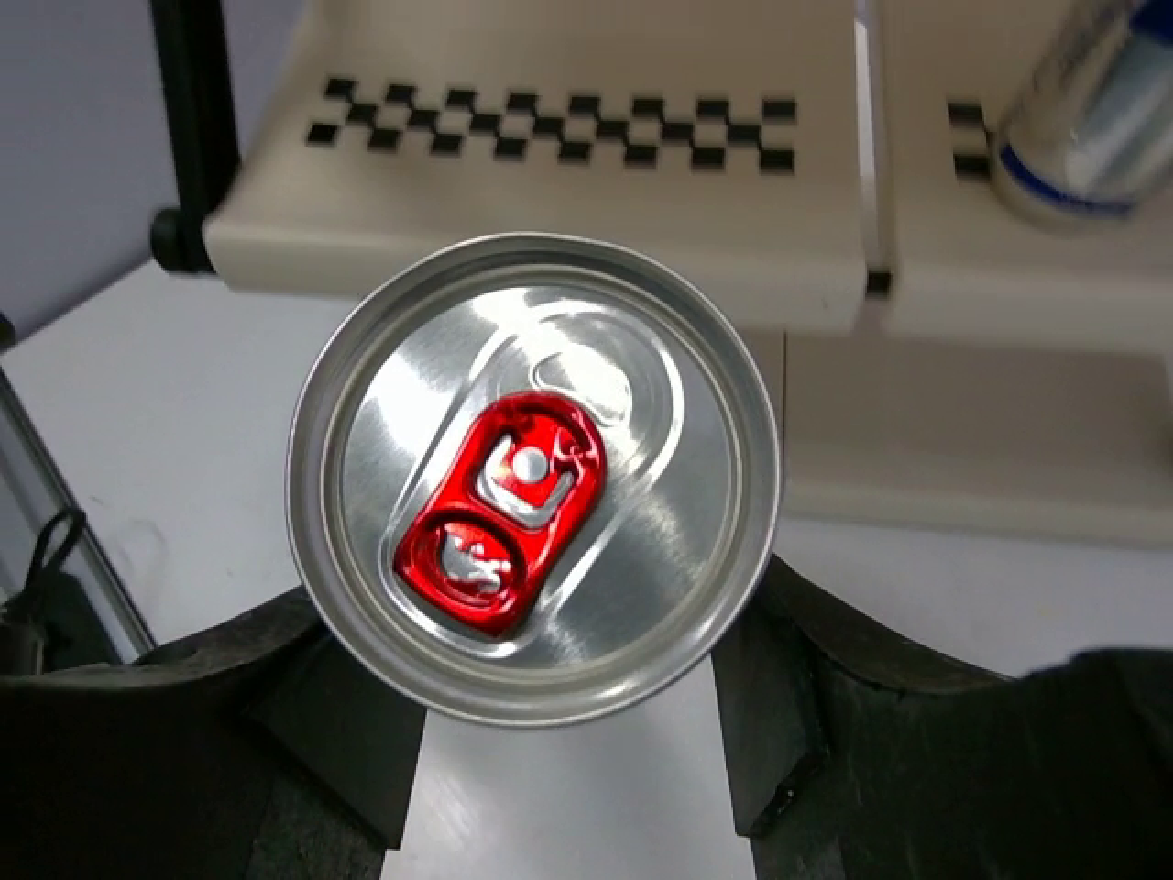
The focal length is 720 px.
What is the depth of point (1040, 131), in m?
0.216
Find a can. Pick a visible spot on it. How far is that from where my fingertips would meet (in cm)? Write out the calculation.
Where the fingertips would meet: at (575, 525), depth: about 14.9 cm
Can: at (536, 462), depth: about 8.0 cm
Forward = object depth - fingertip depth = 8.0 - 14.9 = -6.9 cm
Right of the fingertips: about -0.2 cm
Down from the fingertips: about -1.5 cm
Straight-line distance = sqrt(forward^2 + right^2 + down^2) = sqrt((-6.9)^2 + (-0.2)^2 + (-1.5)^2) = 7.1 cm
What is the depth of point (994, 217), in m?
0.236
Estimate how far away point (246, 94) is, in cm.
52.4
